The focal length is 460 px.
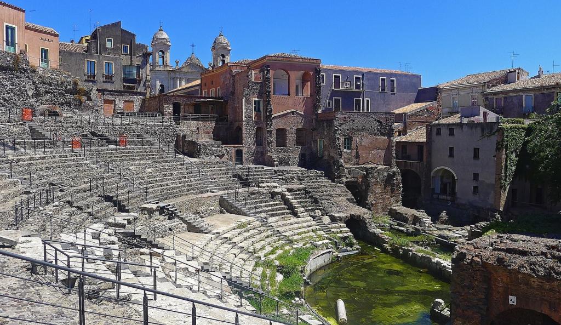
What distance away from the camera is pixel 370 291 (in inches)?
813

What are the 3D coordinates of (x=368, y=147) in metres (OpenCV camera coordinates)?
(6.89, -1.16, 36.31)

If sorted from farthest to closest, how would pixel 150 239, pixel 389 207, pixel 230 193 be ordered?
pixel 389 207, pixel 230 193, pixel 150 239

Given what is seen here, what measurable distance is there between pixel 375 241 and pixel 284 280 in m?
10.7

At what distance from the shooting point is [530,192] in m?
33.1

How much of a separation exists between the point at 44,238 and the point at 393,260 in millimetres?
17969

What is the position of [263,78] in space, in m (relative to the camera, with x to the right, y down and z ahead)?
(-1.35, -6.60, 36.22)

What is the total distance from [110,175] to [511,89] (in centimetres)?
3105

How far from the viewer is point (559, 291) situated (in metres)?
11.9

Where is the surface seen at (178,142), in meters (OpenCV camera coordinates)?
(-7.51, -1.46, 34.22)

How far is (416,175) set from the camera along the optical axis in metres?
39.7

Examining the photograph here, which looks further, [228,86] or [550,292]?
[228,86]

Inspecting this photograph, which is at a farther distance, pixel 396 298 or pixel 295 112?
pixel 295 112

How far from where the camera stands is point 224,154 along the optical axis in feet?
113

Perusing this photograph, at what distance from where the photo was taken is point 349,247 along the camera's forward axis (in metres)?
26.4

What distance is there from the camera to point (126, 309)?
32.5 ft

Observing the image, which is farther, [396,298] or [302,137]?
[302,137]

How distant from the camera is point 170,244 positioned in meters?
19.2

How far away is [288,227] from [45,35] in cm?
2515

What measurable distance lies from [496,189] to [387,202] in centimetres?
772

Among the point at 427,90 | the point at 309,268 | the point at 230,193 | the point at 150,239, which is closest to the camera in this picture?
the point at 150,239

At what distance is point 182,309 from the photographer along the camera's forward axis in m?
11.0

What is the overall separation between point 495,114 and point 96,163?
93.5 feet
